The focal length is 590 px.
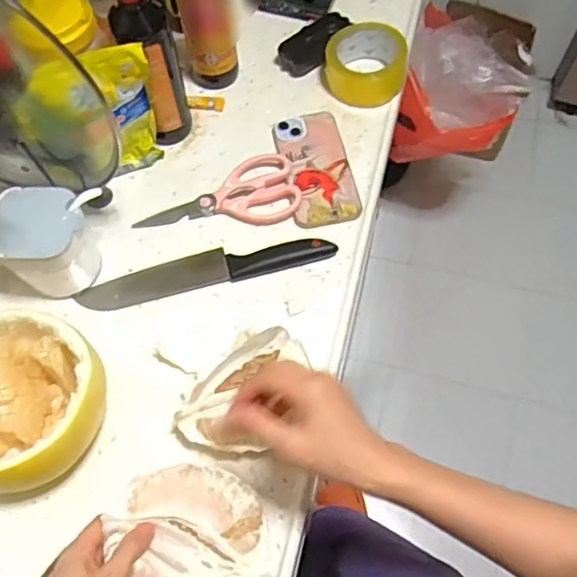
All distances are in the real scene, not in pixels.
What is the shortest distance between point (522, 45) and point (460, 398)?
0.93 meters

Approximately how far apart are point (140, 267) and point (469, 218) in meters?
1.31

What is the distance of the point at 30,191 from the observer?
0.59 meters

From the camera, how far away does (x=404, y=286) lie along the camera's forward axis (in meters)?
1.63

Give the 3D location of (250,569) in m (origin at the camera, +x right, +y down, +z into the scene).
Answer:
(-0.031, 0.227, 0.475)

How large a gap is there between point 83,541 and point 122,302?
261 mm

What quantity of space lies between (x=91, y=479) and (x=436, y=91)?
0.94 metres

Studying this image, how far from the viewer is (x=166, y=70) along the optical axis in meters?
0.64

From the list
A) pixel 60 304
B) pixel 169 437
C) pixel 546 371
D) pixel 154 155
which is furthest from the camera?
pixel 546 371

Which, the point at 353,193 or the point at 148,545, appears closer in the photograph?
the point at 148,545

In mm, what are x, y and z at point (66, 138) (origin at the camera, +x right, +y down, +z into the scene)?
(-231, -156, 612)

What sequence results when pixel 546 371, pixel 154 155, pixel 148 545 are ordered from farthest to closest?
pixel 546 371 → pixel 154 155 → pixel 148 545

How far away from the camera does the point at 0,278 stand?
0.64 m

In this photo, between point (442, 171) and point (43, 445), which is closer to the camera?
point (43, 445)

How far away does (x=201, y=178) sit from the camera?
0.71 metres

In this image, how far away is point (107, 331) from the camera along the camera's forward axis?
0.62 meters

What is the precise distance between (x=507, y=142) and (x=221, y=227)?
1.31 m

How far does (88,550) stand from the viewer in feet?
1.48

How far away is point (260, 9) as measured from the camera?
0.82 meters

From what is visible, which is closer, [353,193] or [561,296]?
[353,193]

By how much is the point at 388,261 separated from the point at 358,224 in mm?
976

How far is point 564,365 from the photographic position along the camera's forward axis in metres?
1.61

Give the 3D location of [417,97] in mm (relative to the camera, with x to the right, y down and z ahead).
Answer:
(257, -380, 1167)
